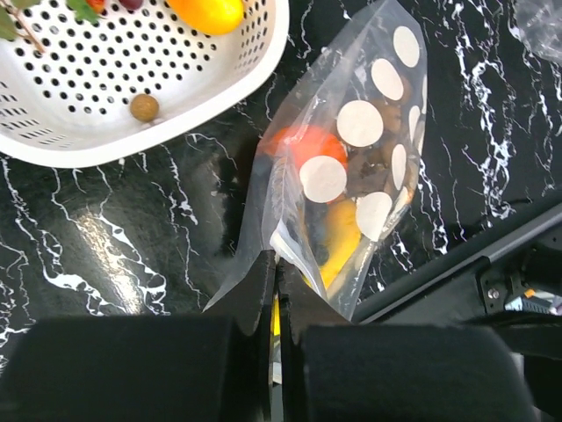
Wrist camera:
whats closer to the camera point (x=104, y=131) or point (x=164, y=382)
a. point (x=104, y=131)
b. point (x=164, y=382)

b

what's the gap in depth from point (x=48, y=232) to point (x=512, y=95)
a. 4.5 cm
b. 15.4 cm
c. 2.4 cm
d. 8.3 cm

b

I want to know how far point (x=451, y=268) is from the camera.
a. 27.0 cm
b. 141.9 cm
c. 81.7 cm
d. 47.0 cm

d

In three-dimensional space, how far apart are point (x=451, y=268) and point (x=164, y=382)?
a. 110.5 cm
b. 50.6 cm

b

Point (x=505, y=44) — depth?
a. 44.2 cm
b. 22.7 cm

a

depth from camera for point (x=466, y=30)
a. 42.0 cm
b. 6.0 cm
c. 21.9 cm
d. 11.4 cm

a

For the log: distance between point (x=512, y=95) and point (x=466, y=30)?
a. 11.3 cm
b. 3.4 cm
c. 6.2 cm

a

